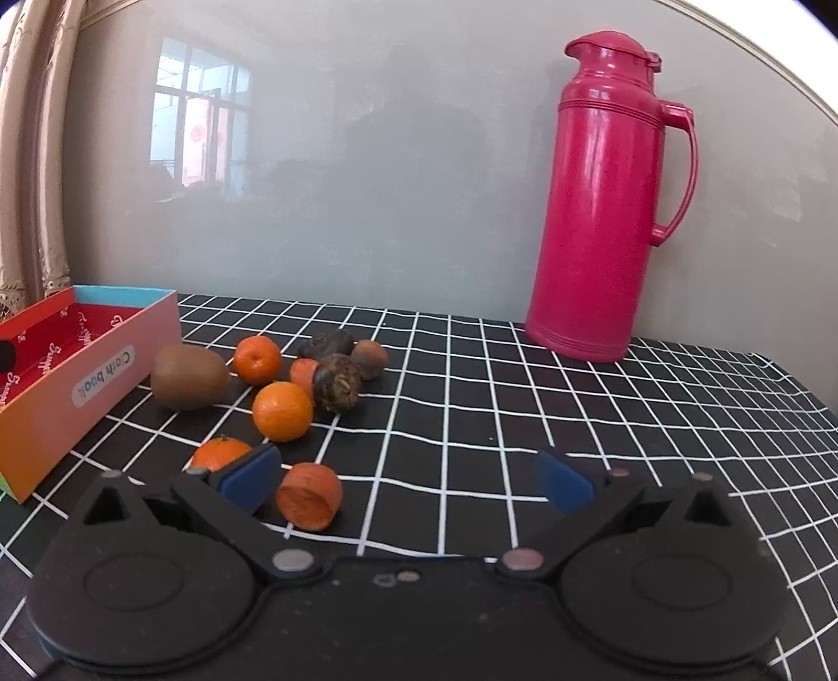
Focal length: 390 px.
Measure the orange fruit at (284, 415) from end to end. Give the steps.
Real size ~ 3.8 cm
Endpoints: (269, 384), (296, 438)
Size in pixels = sqrt((296 - 269)**2 + (438 - 384)**2) = 60 px
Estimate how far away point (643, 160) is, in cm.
30.7
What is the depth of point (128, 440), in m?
0.208
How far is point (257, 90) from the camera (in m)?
0.401
